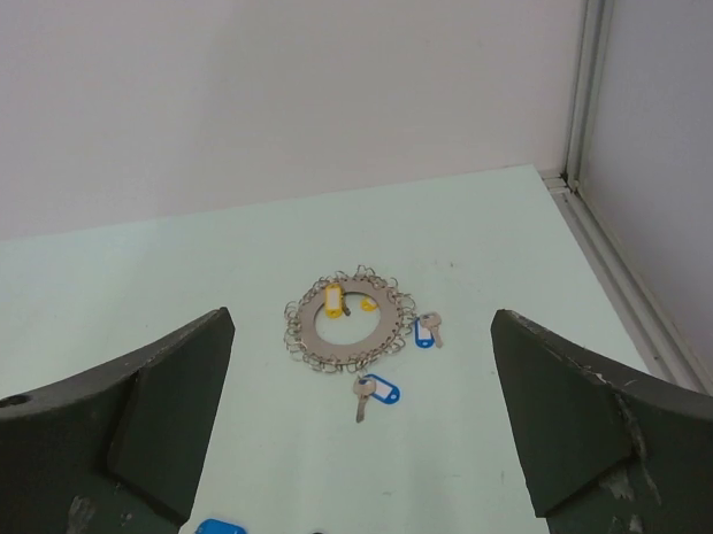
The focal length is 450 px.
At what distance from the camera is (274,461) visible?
0.447m

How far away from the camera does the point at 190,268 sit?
714mm

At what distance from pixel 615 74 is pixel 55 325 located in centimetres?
88.1

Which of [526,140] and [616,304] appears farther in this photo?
[526,140]

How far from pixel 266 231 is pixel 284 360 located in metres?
0.279

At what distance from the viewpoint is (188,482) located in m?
0.114

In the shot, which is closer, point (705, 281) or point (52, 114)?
point (705, 281)

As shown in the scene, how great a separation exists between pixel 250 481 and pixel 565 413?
412mm

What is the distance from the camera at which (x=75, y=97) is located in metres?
0.713

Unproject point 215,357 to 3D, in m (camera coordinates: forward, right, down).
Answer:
(0.134, -0.042, 0.027)

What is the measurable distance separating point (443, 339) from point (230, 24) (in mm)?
525

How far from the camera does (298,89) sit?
2.288ft

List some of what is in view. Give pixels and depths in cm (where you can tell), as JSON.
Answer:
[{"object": "keyring", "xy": [337, 343]}, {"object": "blue keys", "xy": [377, 392], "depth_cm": 48.3}]

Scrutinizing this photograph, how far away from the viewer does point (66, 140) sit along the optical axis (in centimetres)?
76.5

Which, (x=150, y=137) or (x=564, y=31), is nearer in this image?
(x=564, y=31)

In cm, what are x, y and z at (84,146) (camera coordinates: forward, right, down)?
(77.1, -46.5, -20.6)

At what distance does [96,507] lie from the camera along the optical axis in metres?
0.076

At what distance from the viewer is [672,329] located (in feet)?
1.619
